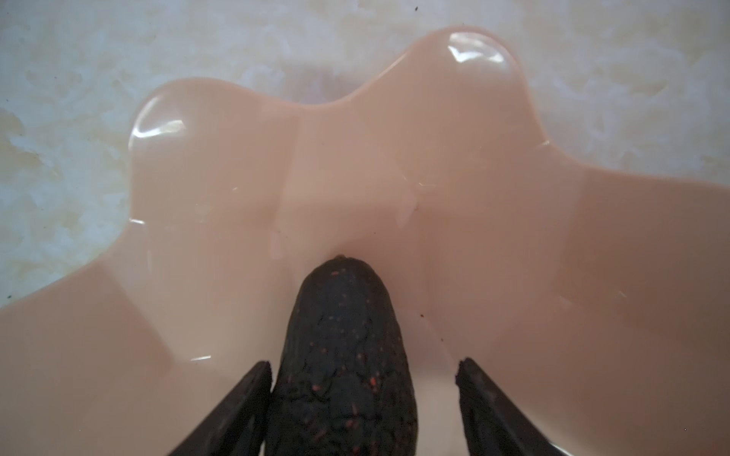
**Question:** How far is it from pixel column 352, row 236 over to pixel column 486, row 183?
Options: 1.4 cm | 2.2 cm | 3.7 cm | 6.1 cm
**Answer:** 6.1 cm

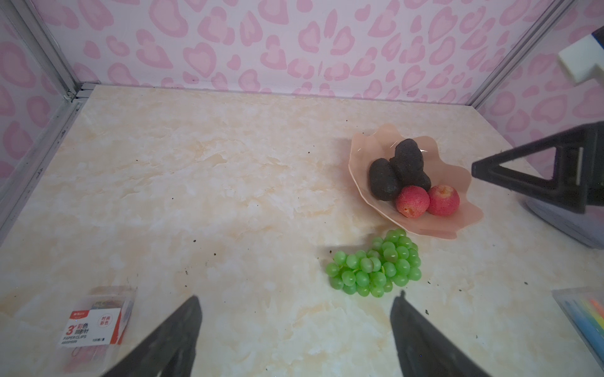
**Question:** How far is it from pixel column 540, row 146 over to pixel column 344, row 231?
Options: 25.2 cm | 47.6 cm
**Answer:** 25.2 cm

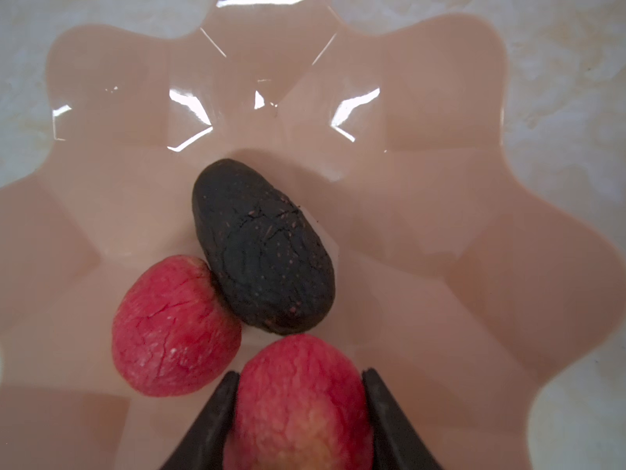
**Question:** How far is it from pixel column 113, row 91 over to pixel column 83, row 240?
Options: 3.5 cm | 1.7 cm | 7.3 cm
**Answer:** 7.3 cm

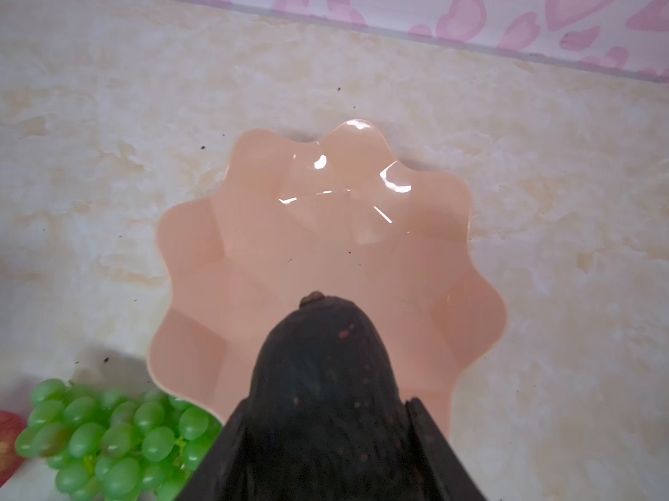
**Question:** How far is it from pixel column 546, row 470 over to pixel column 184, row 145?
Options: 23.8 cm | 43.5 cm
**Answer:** 43.5 cm

